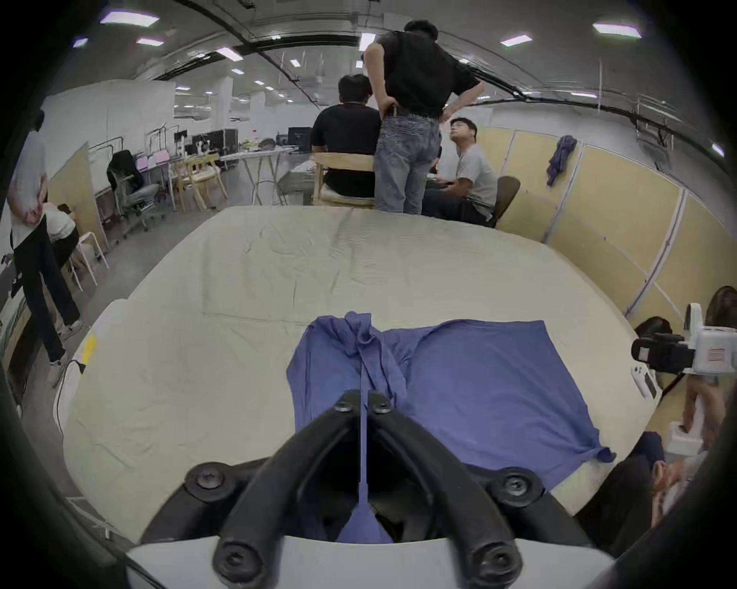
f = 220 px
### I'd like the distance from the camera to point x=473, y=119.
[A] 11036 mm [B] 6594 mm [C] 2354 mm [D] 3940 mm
C

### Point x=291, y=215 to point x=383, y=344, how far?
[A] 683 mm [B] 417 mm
A

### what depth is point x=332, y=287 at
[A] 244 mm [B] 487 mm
B

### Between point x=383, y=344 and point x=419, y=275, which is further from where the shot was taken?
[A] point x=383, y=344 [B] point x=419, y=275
B

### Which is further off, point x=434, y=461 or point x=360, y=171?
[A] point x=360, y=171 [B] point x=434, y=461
A

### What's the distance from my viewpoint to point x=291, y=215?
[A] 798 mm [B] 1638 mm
A

